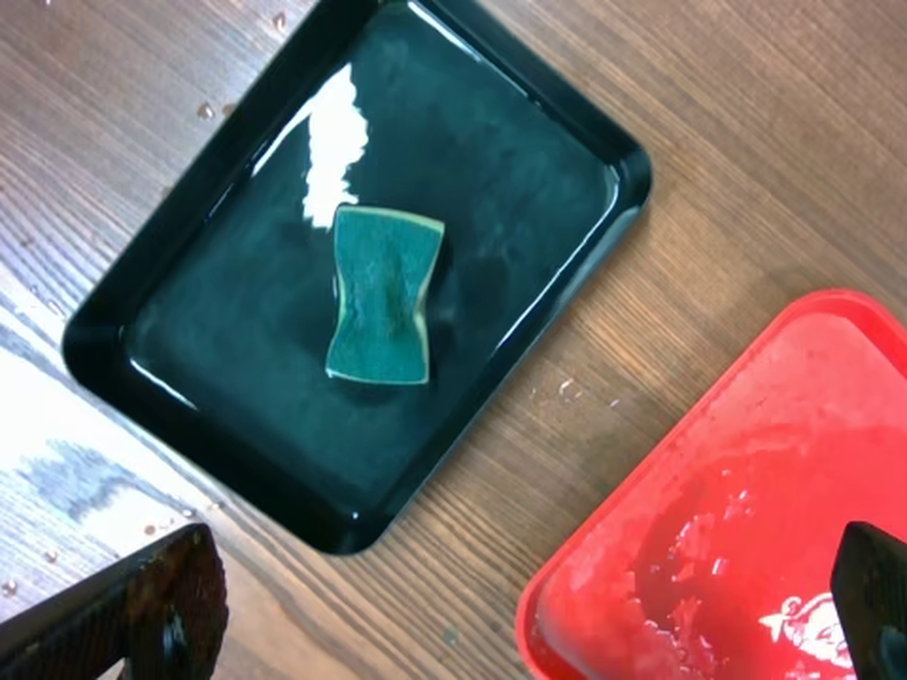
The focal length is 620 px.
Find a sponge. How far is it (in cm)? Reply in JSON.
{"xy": [388, 238], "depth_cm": 31.3}
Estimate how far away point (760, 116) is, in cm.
36.1
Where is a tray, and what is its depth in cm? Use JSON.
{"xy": [405, 114], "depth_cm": 33.8}
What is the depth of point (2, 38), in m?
0.317
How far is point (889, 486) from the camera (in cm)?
38.5
